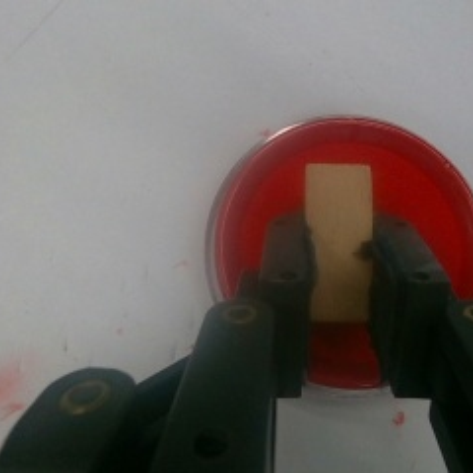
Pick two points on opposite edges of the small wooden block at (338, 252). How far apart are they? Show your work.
True size ≈ 3.5 cm
Endpoints: (338, 164), (338, 322)
Apparent size = 322 − 164 = 158 px
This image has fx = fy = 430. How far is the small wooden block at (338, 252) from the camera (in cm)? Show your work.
Depth = focal length × true size ÷ apparent size = 430 × 3.5 ÷ 158 = 9.5 cm
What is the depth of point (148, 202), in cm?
13.2
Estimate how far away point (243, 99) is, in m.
0.142
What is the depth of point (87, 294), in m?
0.124
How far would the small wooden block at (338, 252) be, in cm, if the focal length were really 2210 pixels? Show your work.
Depth = focal length × true size ÷ apparent size = 2210 × 3.5 ÷ 158 = 49.0 cm
